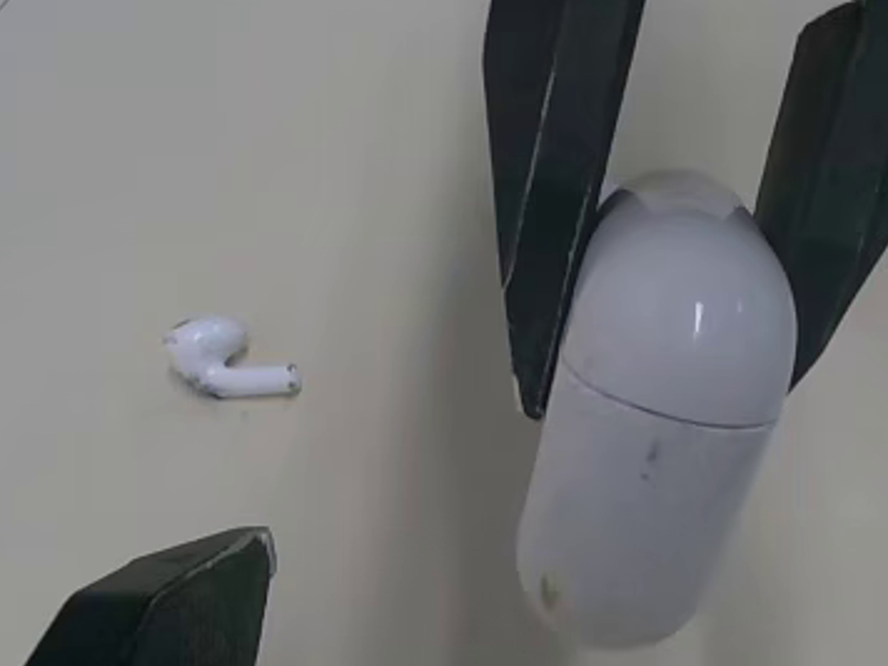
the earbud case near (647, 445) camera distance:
8.3cm.
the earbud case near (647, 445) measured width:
2.0cm.
